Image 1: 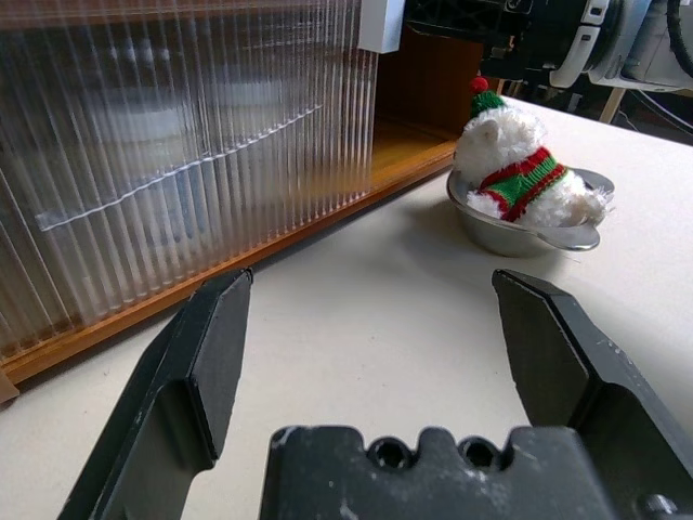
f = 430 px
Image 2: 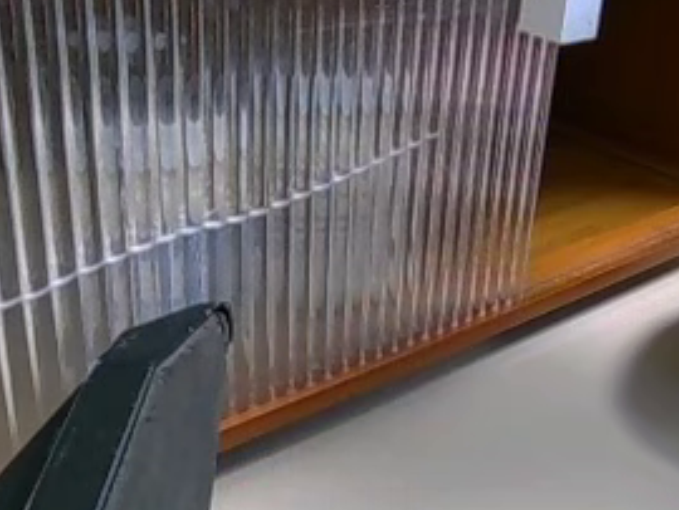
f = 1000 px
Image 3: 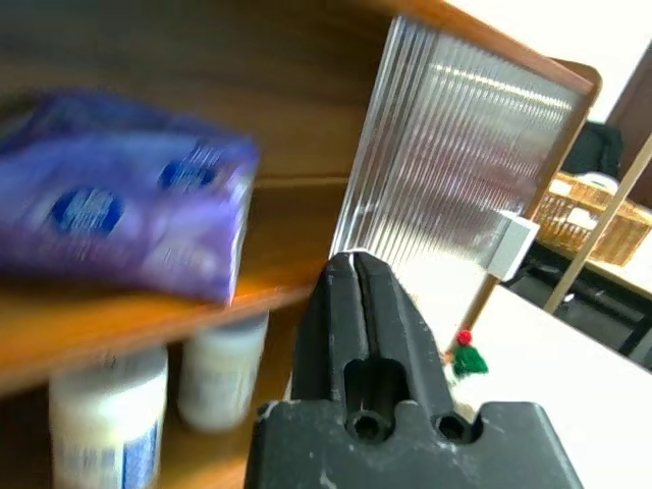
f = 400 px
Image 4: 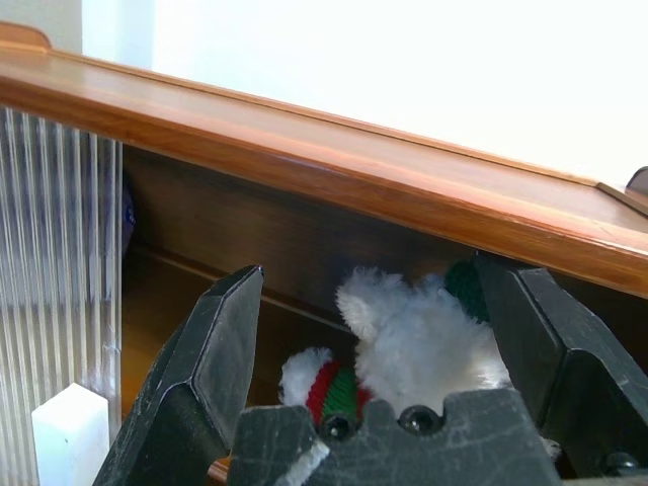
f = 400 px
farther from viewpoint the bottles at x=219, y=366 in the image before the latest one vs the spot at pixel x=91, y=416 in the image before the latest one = bottles at x=219, y=366 in the image before the latest one
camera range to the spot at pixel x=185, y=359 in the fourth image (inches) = 3
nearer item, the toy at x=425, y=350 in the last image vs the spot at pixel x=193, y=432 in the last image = spot at pixel x=193, y=432 in the last image
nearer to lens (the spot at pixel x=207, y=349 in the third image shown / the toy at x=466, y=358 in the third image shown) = spot at pixel x=207, y=349 in the third image shown
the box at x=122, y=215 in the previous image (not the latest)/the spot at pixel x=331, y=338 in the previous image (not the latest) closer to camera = spot at pixel x=331, y=338 in the previous image (not the latest)
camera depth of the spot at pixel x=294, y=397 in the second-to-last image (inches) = 3
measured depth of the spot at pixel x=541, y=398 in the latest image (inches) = 3
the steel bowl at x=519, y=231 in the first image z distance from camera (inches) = 12
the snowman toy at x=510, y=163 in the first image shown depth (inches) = 13
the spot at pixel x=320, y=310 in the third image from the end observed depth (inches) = 13
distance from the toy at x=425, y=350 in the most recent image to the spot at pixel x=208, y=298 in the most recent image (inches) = 4
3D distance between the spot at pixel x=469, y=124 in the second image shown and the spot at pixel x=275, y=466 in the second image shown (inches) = 5
